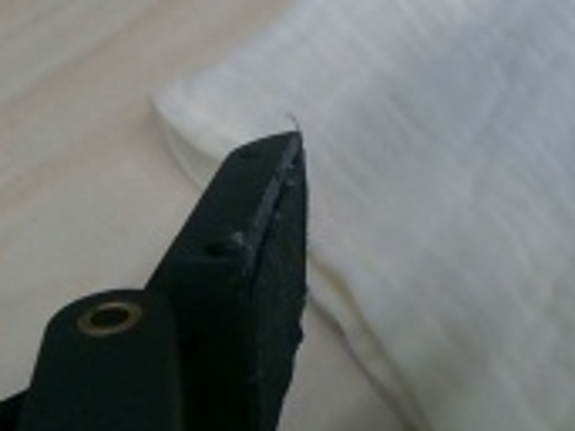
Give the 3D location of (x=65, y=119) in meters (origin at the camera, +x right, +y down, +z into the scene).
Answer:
(-0.054, -0.024, 0.191)

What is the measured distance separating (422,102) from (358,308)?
2.09 inches

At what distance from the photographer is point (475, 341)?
0.499 ft

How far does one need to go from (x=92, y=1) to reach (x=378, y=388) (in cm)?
12.9

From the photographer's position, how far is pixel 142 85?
191mm

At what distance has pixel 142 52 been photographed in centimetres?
19.5

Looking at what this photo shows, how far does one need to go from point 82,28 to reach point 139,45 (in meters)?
0.017

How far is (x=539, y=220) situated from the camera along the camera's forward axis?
0.159m

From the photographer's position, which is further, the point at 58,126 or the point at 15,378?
the point at 58,126

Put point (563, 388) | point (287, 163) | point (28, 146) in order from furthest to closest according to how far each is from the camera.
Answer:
point (28, 146) → point (563, 388) → point (287, 163)

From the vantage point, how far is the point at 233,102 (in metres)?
0.185

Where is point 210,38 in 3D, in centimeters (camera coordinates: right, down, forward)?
(-2.0, -4.7, 19.3)

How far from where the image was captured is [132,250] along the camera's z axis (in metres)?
0.174

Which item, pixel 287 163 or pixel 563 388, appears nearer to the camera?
pixel 287 163

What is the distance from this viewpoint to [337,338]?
0.158 m

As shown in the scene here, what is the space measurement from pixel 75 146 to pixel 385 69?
78mm

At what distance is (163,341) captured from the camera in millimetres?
69

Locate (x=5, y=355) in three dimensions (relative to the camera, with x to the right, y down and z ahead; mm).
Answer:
(-59, 29, 169)

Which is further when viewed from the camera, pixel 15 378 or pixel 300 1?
pixel 300 1

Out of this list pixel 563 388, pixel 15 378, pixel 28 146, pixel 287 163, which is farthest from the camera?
pixel 28 146

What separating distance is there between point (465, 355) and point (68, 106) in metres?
0.115

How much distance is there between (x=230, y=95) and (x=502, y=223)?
0.244 feet

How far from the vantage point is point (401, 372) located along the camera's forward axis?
0.153 metres
